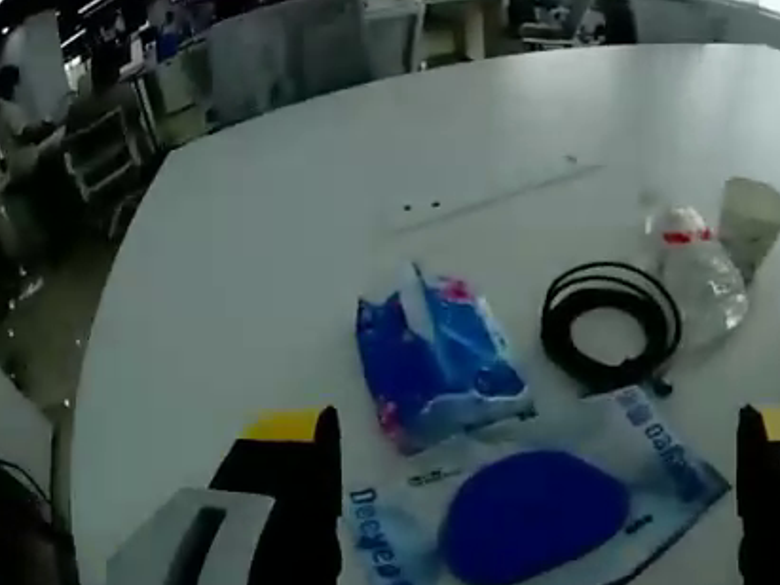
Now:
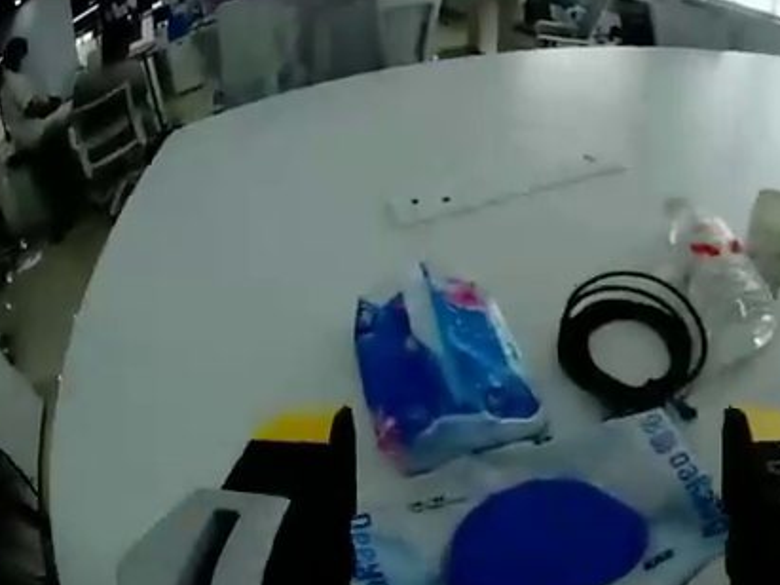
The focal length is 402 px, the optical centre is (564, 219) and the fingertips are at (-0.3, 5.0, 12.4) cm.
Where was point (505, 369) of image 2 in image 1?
[493, 355]
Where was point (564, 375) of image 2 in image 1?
[547, 358]
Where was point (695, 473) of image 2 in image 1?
[669, 443]
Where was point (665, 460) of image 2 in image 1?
[640, 431]
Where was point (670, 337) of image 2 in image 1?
[647, 320]
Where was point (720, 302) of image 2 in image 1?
[693, 286]
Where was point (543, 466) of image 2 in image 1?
[529, 440]
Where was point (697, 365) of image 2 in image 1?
[672, 345]
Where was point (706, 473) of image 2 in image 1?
[680, 443]
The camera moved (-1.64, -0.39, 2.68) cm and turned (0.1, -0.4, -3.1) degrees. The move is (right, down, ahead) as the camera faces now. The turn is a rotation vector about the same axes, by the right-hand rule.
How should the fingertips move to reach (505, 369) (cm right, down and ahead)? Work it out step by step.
In image 1: (493, 355)
Lens distortion: too large to triangulate
Estimated depth ≈ 23.9 cm
Right of the camera ≈ -3.8 cm
Down from the camera ≈ 9.4 cm
From the fingertips = (right, down, depth) - fingertips = (-3.8, 9.4, 23.9) - (-0.3, 5.0, 12.4) = (-3.5, 4.4, 11.5) cm
If I closed now, would that point be between the fingertips? no
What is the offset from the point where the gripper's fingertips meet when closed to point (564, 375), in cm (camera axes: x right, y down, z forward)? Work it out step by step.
In image 1: (547, 358)
Lens distortion: small
With the camera's turn undone = (547, 358) rotated by (-0.1, 0.4, 3.1) degrees = (542, 358)
Parallax in x = 542 - 564 = -22 px
Pixels from centre = 542 - 564 = -22 px
Depth = (focal length · move right - pixels from centre · move ahead) / parallax = (402 · (-1.64) - (-22) · 2.68) / (-22) = (-659.28 - (-58.96)) / (-22) = -600.32 / (-22) = 27.3 cm
Right of the camera ≈ 0.0 cm
Down from the camera ≈ 11.2 cm
From the fingertips = (right, down, depth) - fingertips = (0.0, 11.2, 27.3) - (-0.3, 5.0, 12.4) = (0.3, 6.2, 14.9) cm
If I closed now, would that point be between the fingertips? no
